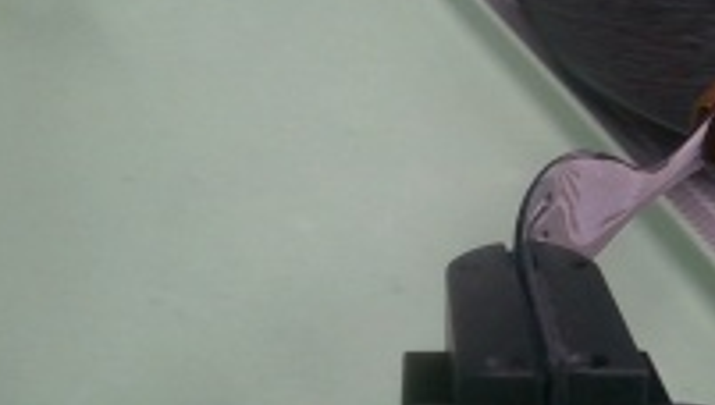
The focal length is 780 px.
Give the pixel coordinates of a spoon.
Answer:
(620, 190)

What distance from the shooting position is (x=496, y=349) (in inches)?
3.30

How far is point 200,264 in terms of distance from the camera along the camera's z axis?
249 mm

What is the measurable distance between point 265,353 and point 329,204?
5.8 cm

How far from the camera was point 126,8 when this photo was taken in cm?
32.7

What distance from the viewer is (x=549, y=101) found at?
11.09 inches

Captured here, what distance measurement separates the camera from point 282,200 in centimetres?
26.4

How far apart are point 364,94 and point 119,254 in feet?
0.344

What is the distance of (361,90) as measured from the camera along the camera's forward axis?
296 millimetres

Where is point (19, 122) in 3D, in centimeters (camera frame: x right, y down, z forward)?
(-11.7, -2.7, 28.9)

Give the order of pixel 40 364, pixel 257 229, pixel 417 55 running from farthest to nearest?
pixel 417 55 → pixel 257 229 → pixel 40 364

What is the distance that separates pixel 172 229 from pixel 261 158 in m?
0.040

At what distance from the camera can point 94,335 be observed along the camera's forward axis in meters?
0.234

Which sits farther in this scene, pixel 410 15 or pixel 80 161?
pixel 410 15

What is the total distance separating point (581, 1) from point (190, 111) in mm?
159

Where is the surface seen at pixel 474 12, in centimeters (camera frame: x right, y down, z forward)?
(4.8, -7.5, 31.1)

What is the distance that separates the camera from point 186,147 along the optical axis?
0.918 feet

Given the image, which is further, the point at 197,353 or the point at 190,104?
the point at 190,104
